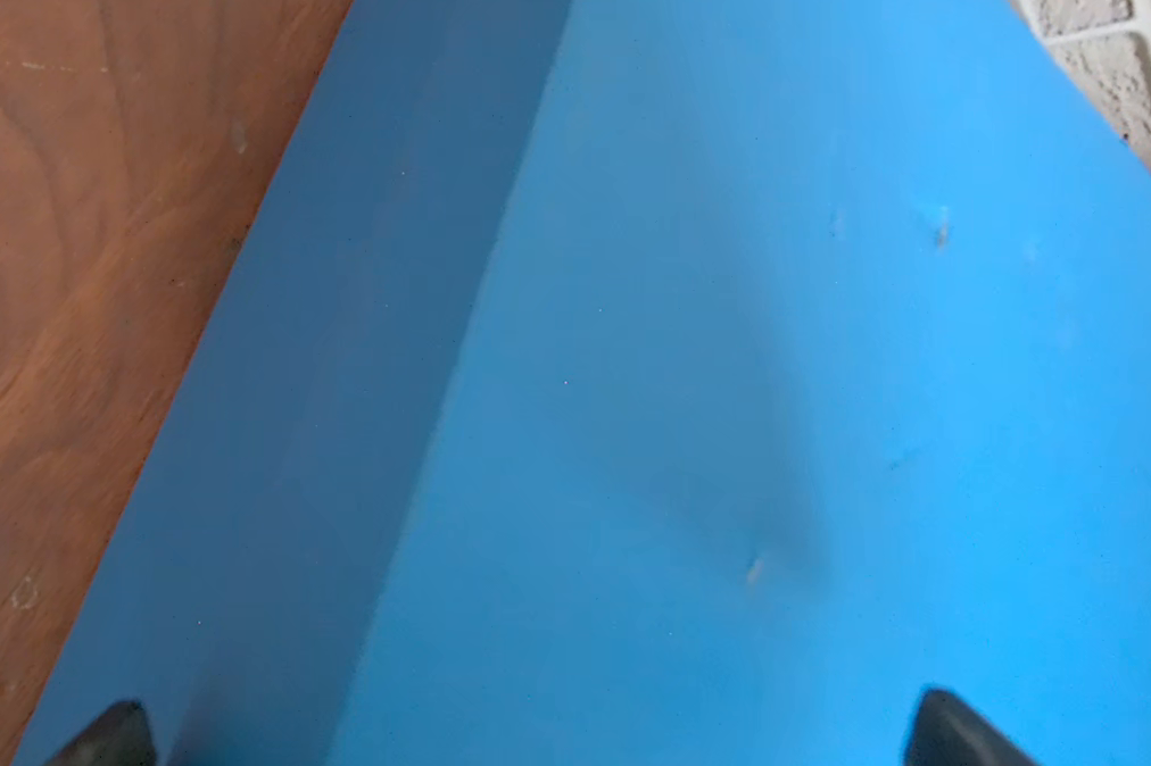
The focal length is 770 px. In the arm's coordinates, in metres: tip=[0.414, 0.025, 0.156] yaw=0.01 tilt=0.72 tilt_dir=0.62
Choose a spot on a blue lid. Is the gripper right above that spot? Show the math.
Blue lid: at (764, 355)
Going straight down, the gripper lands at: (540, 714)
Offset right in the image ~ 0.038 m
Offset up in the image ~ 0.039 m
Image right, in the arm's axes = (cos(yaw), sin(yaw)) = (cos(0.01), sin(0.01)) = (1.000, 0.010)
Image up, in the arm's axes = (-sin(yaw), cos(yaw)) = (-0.010, 1.000)
Move = offset right * image right + offset up * image up = 0.038 * (1.000, 0.010) + 0.039 * (-0.010, 1.000) = (0.038, 0.039) m
Goal = tip + move = (0.414, 0.025) + (0.038, 0.039) = (0.452, 0.064) m
Distance to move = sqrt(0.038**2 + 0.039**2) = 0.054 m
Lined up (within 0.02 m)? 0.054 >= 0.02, so no
